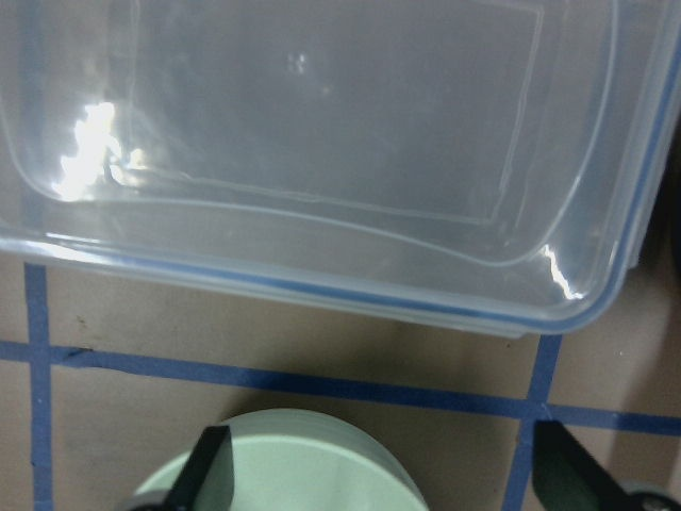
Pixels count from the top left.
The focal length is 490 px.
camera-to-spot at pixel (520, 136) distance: 20.6 cm
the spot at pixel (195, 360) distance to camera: 23.4 cm
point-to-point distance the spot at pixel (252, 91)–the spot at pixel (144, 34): 4.9 cm
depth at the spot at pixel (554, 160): 20.7 cm
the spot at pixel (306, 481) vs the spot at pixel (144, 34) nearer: The spot at pixel (144, 34)
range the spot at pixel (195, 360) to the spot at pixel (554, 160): 18.4 cm
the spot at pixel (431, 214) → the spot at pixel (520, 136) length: 4.8 cm
